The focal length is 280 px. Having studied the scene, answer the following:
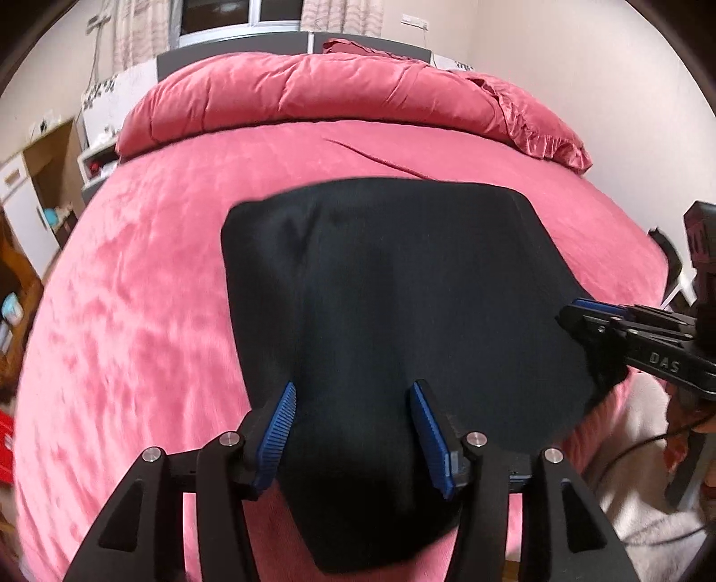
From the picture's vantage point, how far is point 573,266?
0.29m

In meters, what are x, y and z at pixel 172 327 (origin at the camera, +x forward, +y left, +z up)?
(0.174, 0.134, -0.011)

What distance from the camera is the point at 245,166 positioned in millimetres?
347

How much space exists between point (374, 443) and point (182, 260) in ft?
0.74

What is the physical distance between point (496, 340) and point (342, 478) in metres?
0.11

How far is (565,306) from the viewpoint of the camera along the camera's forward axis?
0.15 meters

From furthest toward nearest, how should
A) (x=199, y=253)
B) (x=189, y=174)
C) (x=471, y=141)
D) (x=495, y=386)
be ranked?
(x=471, y=141), (x=189, y=174), (x=199, y=253), (x=495, y=386)

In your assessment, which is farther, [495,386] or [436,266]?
[436,266]

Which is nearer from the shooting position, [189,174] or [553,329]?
[553,329]

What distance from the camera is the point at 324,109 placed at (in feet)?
1.72

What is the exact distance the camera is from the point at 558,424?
0.381 feet

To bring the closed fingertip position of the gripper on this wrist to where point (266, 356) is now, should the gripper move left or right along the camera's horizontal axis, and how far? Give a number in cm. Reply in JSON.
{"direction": "left", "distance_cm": 4.3}

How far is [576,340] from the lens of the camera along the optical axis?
0.482ft

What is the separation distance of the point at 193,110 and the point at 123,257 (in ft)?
1.46

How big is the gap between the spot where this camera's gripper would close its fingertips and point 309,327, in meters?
0.03

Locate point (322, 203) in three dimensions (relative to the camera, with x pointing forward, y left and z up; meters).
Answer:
(0.179, 0.020, 0.075)

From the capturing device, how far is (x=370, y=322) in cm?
13.6

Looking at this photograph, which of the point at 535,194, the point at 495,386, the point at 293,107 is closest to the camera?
the point at 495,386

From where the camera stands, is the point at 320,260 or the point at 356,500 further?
the point at 320,260

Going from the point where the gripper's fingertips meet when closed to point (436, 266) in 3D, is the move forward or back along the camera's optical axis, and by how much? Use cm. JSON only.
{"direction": "forward", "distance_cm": 3.0}

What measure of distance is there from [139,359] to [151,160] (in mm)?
522

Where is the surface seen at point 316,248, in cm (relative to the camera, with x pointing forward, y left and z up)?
(15.9, 2.1, 3.8)

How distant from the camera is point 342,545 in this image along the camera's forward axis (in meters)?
0.09

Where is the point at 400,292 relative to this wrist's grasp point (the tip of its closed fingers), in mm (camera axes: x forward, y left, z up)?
(17, -27, 46)

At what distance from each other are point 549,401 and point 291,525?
0.16 metres

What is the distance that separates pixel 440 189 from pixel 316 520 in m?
0.23

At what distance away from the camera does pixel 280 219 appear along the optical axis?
0.562ft
